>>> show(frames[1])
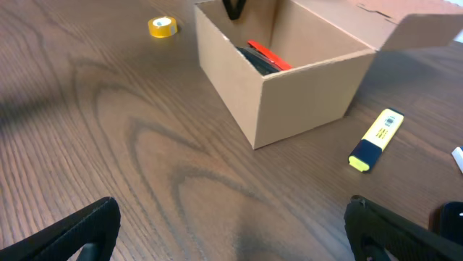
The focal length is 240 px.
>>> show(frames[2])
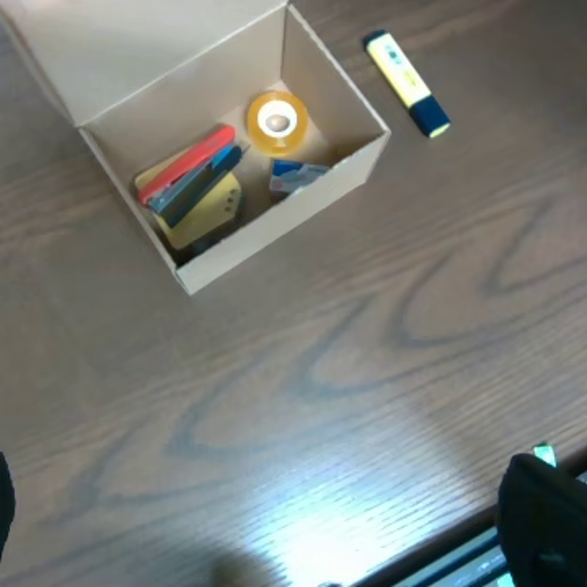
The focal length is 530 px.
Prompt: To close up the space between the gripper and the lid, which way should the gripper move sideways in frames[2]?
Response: left

